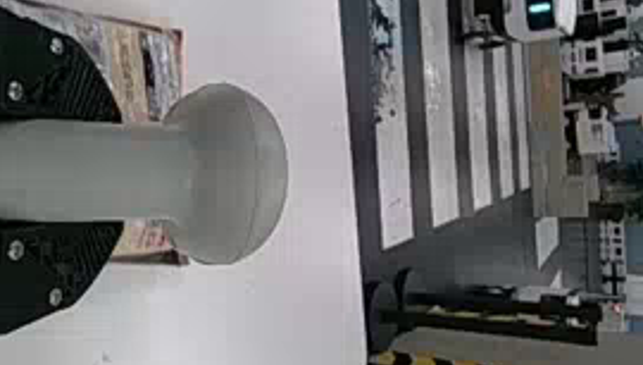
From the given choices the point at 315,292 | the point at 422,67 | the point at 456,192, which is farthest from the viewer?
the point at 456,192

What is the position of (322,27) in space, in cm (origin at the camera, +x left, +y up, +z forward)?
(0.0, 18.3, 60.7)

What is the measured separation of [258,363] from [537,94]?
665.7 centimetres

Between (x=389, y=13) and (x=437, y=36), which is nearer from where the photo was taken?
(x=389, y=13)

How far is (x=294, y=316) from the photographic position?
0.535 metres

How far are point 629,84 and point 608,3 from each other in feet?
19.656

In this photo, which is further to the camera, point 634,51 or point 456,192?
point 634,51

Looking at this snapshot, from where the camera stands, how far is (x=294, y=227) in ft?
1.773

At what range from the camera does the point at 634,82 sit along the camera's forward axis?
13670 mm

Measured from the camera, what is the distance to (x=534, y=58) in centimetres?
640.8

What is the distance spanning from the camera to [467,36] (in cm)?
385.3

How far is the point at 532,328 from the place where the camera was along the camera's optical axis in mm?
2116

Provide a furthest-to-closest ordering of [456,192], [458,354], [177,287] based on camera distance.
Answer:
1. [456,192]
2. [458,354]
3. [177,287]

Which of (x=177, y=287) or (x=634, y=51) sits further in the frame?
(x=634, y=51)

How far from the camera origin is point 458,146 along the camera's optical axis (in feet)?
12.155

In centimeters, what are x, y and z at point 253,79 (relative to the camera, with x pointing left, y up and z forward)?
(6.6, 9.8, 49.0)

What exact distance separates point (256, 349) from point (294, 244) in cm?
11.3

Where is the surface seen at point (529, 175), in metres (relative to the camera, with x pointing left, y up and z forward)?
(-2.391, 0.087, 6.167)

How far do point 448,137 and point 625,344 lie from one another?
61.81 inches

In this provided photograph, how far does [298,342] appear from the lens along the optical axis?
0.542 meters

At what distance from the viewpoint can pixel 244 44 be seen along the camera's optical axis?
1.574 ft

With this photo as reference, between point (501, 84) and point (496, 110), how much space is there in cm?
38.4

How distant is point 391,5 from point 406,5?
0.219m
